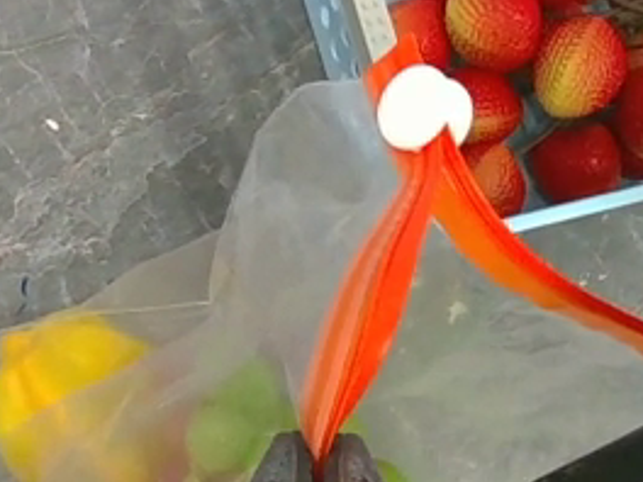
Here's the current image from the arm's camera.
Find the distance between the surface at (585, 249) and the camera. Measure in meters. 0.437 meters.
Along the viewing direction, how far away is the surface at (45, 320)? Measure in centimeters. 36.1 centimeters.
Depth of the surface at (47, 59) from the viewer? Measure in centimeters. 38.6 centimeters.
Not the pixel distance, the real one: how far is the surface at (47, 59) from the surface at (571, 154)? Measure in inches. 8.6 inches.
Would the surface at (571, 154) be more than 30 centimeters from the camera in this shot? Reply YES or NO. YES.
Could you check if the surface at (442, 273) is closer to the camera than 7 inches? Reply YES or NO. NO.
